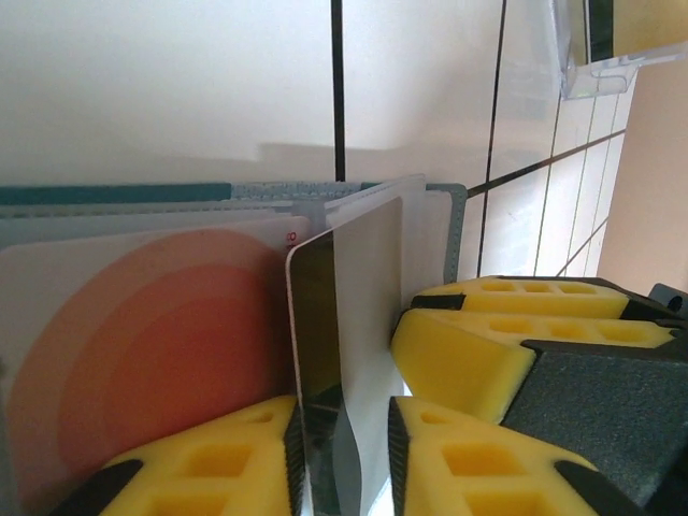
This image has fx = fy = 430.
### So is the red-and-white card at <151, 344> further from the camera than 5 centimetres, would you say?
Yes.

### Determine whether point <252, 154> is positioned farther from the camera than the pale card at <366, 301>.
No.

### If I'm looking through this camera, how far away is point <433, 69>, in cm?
13.2 centimetres.

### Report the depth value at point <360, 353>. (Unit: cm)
11.0 centimetres.

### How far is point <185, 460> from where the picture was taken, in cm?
6.5 centimetres.

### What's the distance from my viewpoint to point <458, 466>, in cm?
7.0 centimetres.

